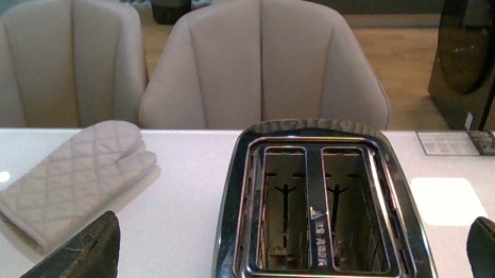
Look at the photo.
Question: To have my jaws aim straight at the toaster near (324,247), which way in my camera view: up or down? Use a full sentence.
Answer: For pointing at the toaster near (324,247), the required shift in the wrist image is down.

Question: Forward gap along the tool axis between gripper tips and the toaster near (324,247)? Measure in m. Use a full sentence.
Answer: To be level with the toaster near (324,247), the gripper must still advance 0.141 m.

Question: lateral delta fingertips to the toaster near (324,247)
Measure in m. Use a full sentence.
Answer: Seen from the wrist camera, the toaster near (324,247) is offset from the fingertips by 0.038 m right.

